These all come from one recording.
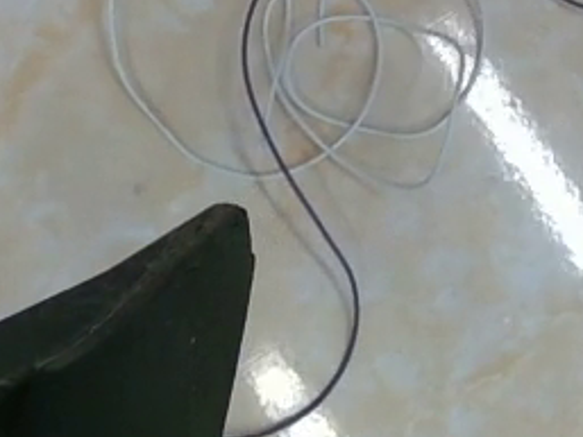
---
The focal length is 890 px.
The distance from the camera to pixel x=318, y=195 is thirty-three centimetres.
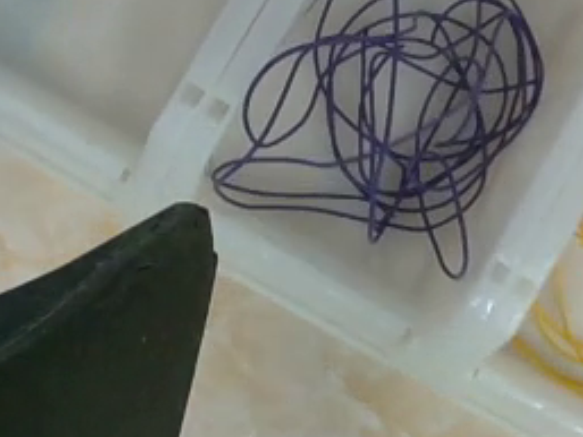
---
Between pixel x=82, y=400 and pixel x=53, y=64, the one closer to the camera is pixel x=82, y=400.
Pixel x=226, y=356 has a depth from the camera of thirty-nine centimetres.
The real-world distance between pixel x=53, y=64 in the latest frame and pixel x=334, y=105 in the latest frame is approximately twelve centimetres.
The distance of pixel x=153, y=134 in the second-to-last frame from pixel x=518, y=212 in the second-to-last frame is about fourteen centimetres.
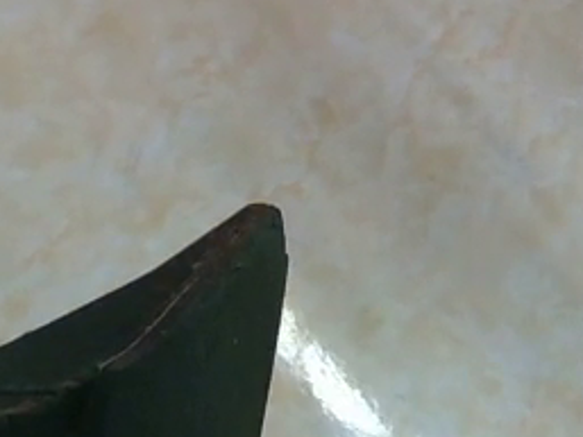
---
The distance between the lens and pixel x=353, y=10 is fifty-five centimetres.
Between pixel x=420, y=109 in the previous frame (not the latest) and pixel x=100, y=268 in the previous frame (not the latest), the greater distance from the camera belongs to pixel x=420, y=109 in the previous frame (not the latest).
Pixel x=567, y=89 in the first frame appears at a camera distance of thirty-four centimetres.
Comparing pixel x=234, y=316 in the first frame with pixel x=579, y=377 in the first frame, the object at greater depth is pixel x=579, y=377 in the first frame.
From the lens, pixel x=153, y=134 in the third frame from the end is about thirty-three centimetres away.
